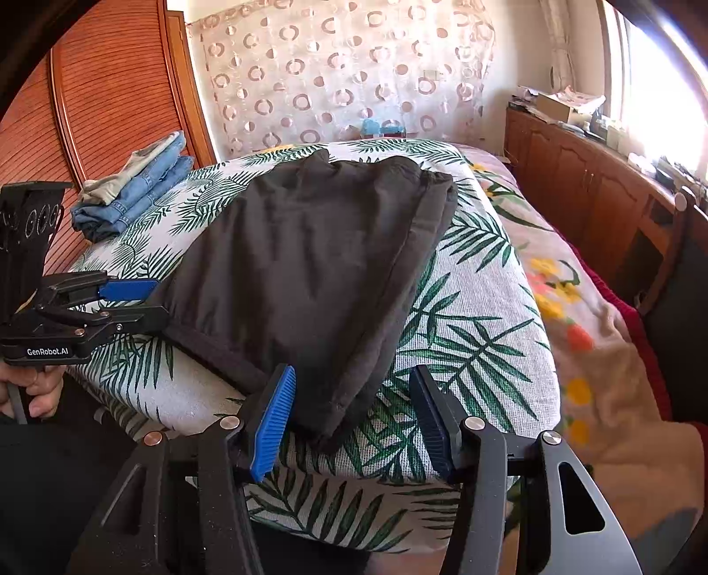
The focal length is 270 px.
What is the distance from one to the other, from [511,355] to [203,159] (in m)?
1.646

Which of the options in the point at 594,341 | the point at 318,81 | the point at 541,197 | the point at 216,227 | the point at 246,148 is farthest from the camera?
the point at 246,148

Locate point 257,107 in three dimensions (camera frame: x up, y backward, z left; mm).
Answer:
(1565, -1724, 739)

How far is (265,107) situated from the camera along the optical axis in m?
1.724

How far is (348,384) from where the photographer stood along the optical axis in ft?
0.404

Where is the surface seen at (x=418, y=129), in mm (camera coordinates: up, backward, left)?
(1298, -1737, -490)

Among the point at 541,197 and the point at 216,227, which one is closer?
the point at 216,227

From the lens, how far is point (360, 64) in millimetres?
1449

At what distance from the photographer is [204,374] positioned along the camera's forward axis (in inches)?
5.71

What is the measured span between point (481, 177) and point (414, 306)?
3.224 ft

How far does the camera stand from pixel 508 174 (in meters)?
0.970

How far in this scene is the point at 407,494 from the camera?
127 mm

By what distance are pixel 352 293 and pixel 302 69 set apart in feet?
7.215

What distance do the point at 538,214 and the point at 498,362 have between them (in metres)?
0.843

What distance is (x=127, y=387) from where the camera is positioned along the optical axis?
0.143 metres

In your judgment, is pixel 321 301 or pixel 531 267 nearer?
pixel 321 301

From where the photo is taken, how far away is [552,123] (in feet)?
3.379
